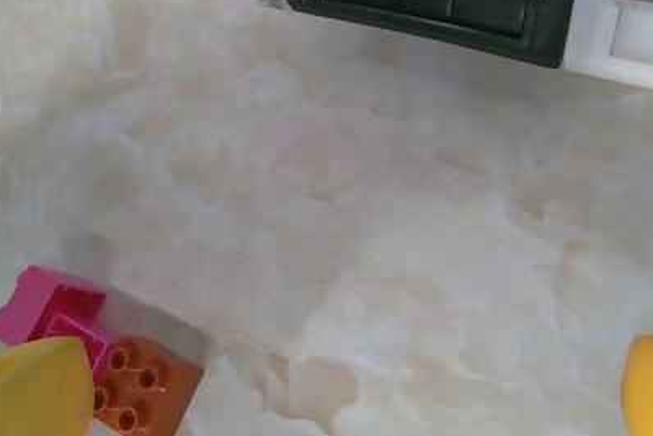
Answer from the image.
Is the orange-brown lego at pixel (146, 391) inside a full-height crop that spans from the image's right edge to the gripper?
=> No
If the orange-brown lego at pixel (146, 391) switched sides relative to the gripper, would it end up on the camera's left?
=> No
